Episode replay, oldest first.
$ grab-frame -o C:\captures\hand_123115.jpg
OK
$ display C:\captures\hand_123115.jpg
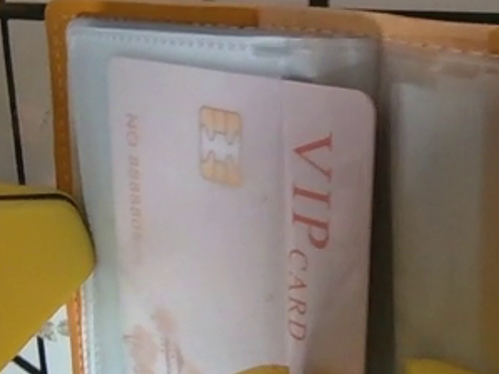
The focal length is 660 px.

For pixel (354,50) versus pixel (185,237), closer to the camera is pixel (354,50).
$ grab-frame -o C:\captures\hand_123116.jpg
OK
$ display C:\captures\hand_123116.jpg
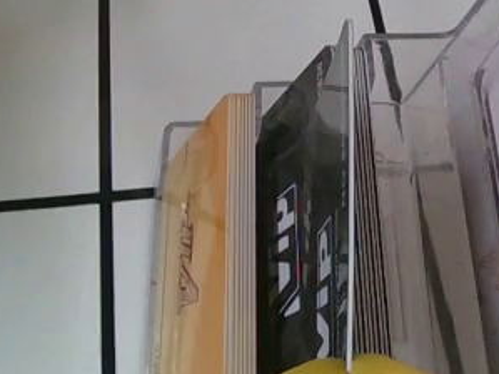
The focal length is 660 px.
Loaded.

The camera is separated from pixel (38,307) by twenty centimetres.
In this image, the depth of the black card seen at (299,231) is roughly fifteen centimetres.
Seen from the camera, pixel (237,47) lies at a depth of twenty-four centimetres.
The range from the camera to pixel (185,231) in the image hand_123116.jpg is eighteen centimetres.
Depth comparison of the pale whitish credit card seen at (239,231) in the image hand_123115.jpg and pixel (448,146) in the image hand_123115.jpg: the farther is the pale whitish credit card seen at (239,231) in the image hand_123115.jpg.
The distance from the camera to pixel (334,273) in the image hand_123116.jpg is thirteen centimetres.
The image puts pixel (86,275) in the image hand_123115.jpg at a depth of fourteen centimetres.
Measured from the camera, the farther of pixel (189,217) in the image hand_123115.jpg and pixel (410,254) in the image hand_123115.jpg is pixel (189,217) in the image hand_123115.jpg.
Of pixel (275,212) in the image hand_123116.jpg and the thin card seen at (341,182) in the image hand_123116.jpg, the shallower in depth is the thin card seen at (341,182) in the image hand_123116.jpg.
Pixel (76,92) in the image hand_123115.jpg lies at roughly fourteen centimetres from the camera.
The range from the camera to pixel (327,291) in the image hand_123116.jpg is thirteen centimetres.
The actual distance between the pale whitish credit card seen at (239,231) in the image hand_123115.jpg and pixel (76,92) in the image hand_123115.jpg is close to five centimetres.
